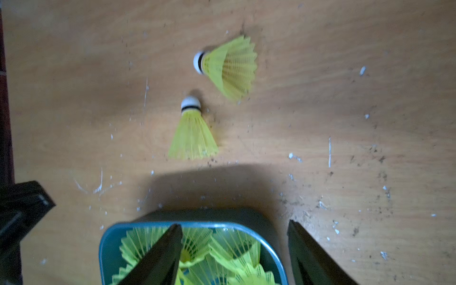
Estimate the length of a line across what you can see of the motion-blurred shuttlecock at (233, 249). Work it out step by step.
Physical span ≈ 5.6 cm
Edges: (211, 243), (259, 258)
Apparent span = √((259 - 211)² + (258 - 243)²) = 50 px
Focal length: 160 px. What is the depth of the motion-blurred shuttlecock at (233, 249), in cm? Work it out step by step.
Depth = focal length · physical span / apparent span = 160 · 5.6 / 50 = 17.9 cm
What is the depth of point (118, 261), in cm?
22.6
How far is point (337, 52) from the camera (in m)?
0.175
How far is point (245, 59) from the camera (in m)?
0.203
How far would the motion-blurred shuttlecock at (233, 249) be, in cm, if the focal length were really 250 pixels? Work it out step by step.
Depth = focal length · physical span / apparent span = 250 · 5.6 / 50 = 28.0 cm
